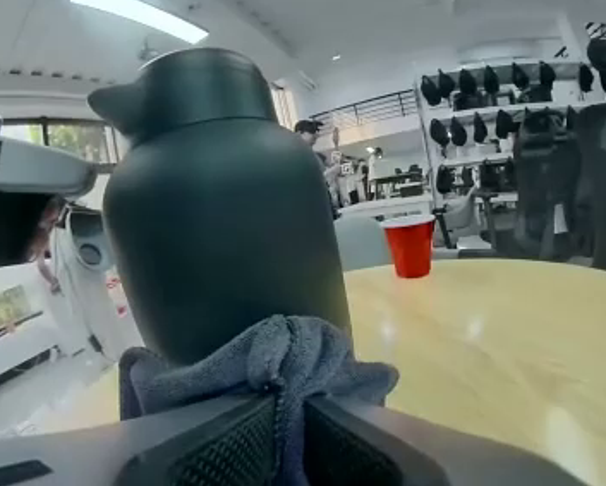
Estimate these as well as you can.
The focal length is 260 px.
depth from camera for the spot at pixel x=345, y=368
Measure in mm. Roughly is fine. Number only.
102
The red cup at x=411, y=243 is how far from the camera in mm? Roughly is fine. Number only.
320
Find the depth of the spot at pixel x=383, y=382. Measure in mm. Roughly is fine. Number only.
105
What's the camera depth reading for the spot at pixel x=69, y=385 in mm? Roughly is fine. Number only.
1562
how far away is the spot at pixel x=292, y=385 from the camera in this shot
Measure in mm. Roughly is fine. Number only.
92
